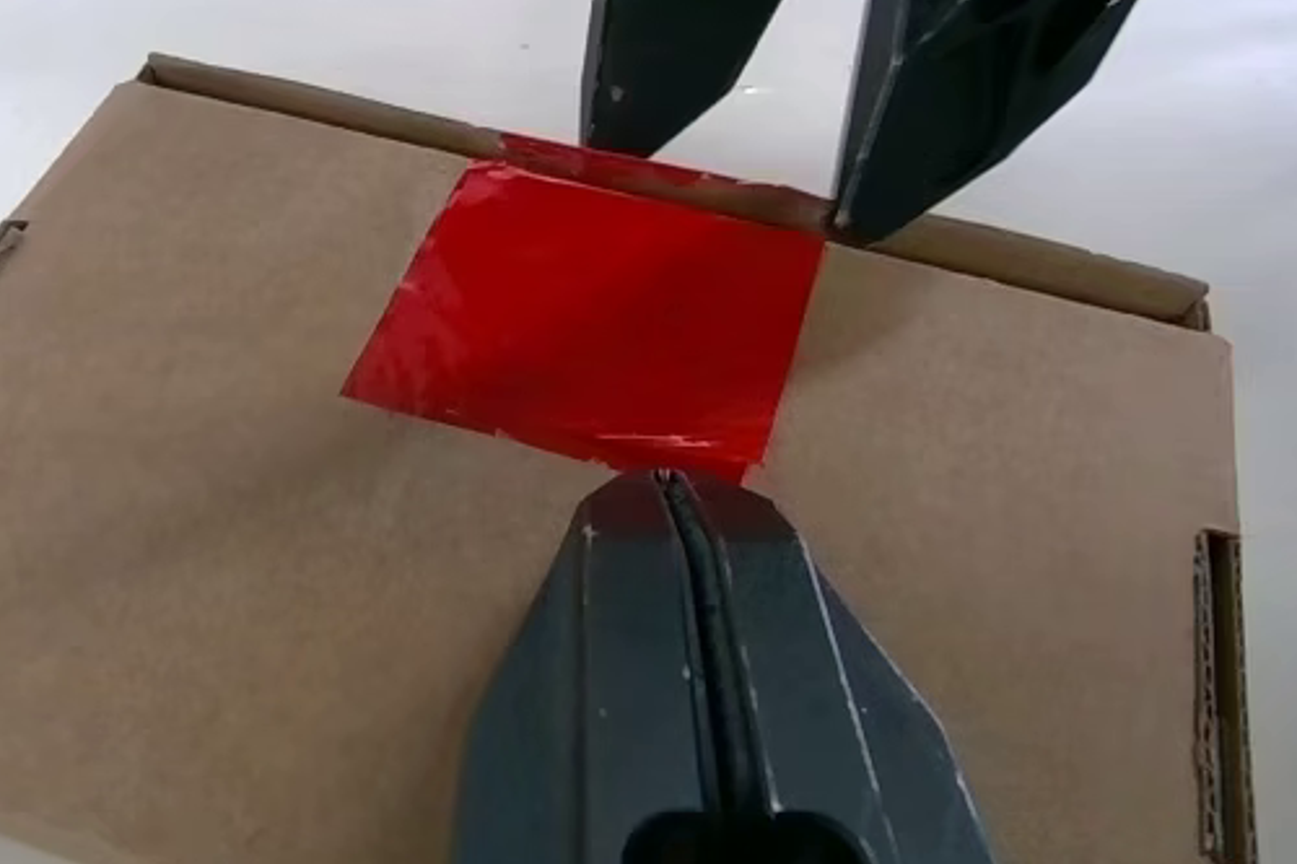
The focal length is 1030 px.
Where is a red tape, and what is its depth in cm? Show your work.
Position in the image: (587, 323)
Edge pixels: (408, 272), (787, 370)
Span in the image = sqrt((787 - 408)**2 + (370 - 272)**2) = 391 px
True span ~ 4.6 cm
Distance from the camera = focal length * true span / span in the image = 1030 * 4.6 / 391 = 12.1 cm
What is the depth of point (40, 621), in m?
0.096
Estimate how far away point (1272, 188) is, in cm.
21.0
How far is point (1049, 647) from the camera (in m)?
0.096
